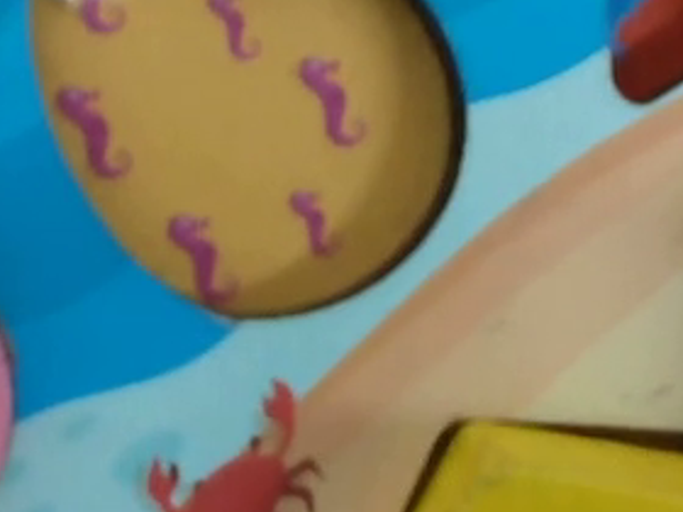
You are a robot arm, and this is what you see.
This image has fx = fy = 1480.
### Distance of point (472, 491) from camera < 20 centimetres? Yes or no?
Yes.

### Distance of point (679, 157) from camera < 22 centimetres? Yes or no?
Yes.

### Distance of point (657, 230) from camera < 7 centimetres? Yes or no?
No.

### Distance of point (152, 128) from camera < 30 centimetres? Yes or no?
Yes.

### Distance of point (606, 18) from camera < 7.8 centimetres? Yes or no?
No.

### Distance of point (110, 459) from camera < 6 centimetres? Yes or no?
No.

